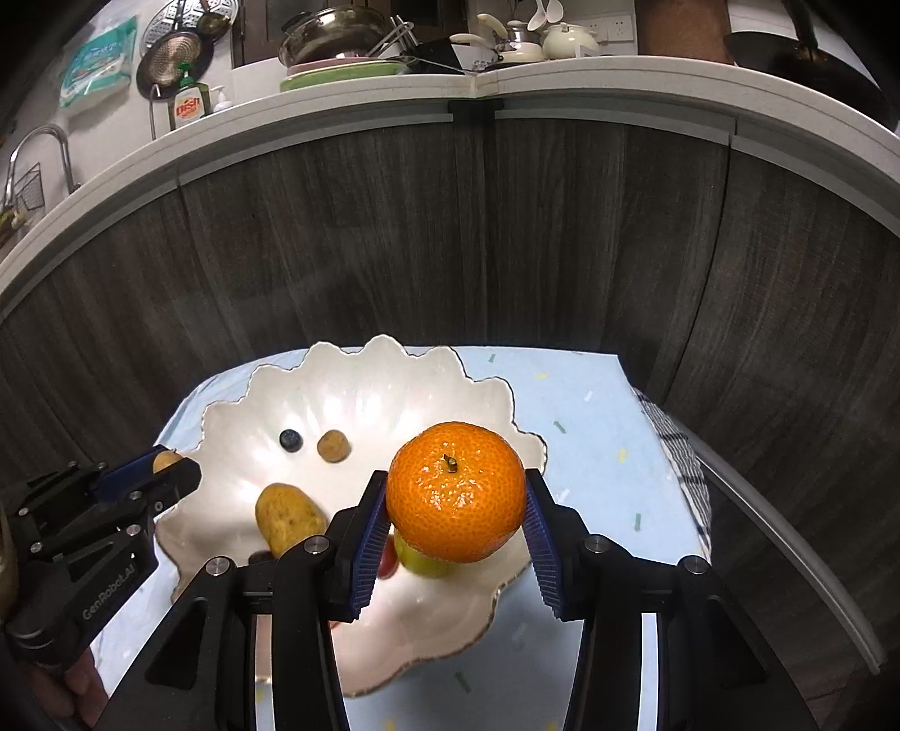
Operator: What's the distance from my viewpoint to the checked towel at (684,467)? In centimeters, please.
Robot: The depth is 25.3 cm.
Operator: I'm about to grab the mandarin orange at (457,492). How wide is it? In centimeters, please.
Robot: Just about 4.2 cm.
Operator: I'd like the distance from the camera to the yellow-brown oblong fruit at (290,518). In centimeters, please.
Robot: 20.5 cm.
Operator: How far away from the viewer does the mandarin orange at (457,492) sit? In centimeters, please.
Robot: Estimated at 9.0 cm.
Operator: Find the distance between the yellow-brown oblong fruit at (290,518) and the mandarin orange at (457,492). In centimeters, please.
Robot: Just about 17.2 cm.
